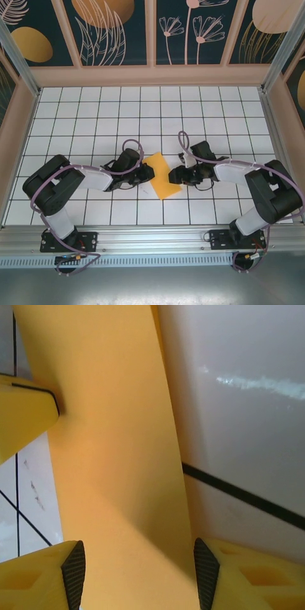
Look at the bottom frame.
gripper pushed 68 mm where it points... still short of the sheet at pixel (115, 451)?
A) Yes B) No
B
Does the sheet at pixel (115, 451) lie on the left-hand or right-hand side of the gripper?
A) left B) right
A
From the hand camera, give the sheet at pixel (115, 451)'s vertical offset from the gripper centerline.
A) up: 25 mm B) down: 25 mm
A
